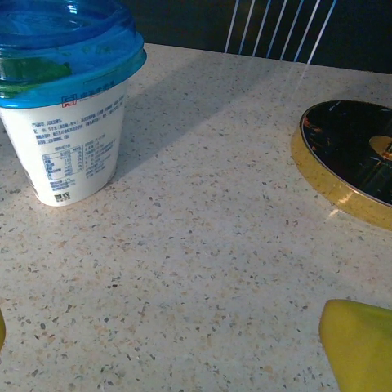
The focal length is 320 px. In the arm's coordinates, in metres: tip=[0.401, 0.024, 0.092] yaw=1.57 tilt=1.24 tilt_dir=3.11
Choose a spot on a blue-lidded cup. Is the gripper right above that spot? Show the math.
Blue-lidded cup: pixel (53, 106)
Going straight down, the gripper lands at: (143, 390)
Error right in the picture ≈ -0.052 m
Error up in the picture ≈ 0.098 m
Picture right, in the arm's axes = (cos(yaw), sin(yaw)) = (cos(1.57), sin(1.57)) = (0.001, 1.000)
Picture up, in the arm's axes = (-sin(yaw), cos(yaw)) = (-1.000, 0.001)
Move = error right * picture right + error up * picture up = -0.052 * (0.001, 1.000) + 0.098 * (-1.000, 0.001) = (-0.098, -0.052) m
Goal = tip + move = (0.401, 0.024) + (-0.098, -0.052) = (0.303, -0.028) m
Length of the move = sqrt((-0.098)^2 + (-0.052)^2) = 0.111 m
Lined up (within 0.02 m)? 0.111 >= 0.02, so no
